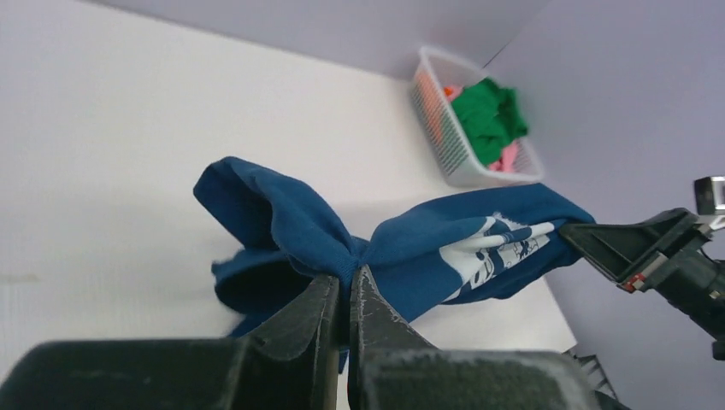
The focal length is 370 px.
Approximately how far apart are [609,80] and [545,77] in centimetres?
14.1

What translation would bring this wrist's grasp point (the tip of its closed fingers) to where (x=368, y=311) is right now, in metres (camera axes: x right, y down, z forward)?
(0.008, 0.002, -0.055)

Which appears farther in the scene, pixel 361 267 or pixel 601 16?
pixel 601 16

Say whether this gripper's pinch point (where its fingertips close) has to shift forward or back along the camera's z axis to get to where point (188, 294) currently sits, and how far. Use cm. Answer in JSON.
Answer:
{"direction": "forward", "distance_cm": 25.9}

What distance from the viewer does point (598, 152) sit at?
2.525 ft

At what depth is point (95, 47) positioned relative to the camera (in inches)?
19.34

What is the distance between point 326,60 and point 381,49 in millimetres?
130

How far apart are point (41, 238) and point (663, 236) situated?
2.059 feet

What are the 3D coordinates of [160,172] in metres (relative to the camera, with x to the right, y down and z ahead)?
(-0.261, -0.044, 0.457)

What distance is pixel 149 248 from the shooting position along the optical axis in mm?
408

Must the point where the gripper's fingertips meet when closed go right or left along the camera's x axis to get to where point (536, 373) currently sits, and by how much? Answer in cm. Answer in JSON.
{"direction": "right", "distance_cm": 2.3}

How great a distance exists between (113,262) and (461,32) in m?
0.807

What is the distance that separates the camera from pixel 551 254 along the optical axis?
0.420 m

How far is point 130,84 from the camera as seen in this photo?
19.42 inches

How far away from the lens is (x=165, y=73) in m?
0.532

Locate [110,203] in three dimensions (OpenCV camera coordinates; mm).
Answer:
(-289, -5, 408)

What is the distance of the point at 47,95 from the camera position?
42.9 centimetres

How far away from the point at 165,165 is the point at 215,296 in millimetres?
183

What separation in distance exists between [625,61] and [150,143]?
863 mm

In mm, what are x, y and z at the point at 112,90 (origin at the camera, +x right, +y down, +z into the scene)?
(-335, -155, 475)

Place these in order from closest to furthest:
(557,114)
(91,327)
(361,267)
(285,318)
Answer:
(285,318)
(361,267)
(91,327)
(557,114)

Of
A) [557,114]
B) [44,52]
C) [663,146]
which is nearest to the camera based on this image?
[44,52]

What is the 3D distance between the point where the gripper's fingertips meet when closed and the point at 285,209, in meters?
0.045

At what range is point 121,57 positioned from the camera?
1.661 feet

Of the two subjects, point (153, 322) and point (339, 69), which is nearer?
point (153, 322)

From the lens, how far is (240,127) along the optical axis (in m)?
0.560

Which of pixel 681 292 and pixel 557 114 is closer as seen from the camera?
pixel 681 292
